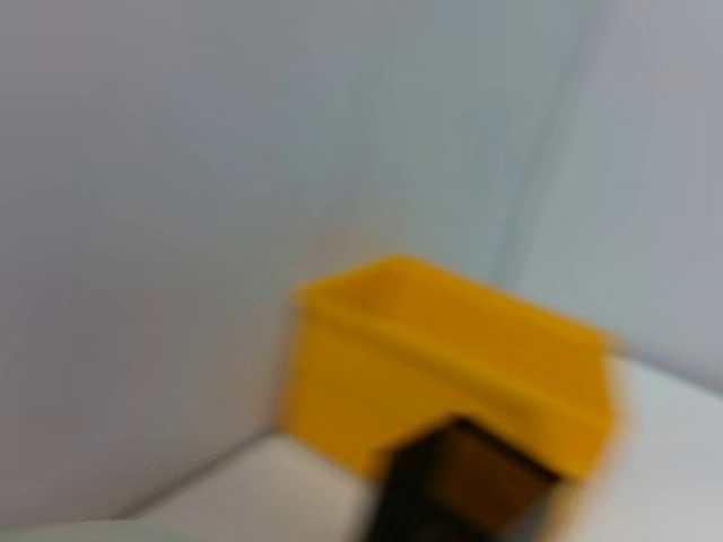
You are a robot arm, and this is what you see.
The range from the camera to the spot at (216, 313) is 371 millimeters.
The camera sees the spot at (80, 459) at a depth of 333 millimeters.
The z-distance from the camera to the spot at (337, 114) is 394 millimeters.
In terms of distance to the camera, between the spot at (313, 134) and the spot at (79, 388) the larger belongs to the spot at (313, 134).
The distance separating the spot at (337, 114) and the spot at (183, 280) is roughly 131 millimeters.
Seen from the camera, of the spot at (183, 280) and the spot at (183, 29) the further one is the spot at (183, 280).
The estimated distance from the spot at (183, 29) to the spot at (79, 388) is 166 millimeters.
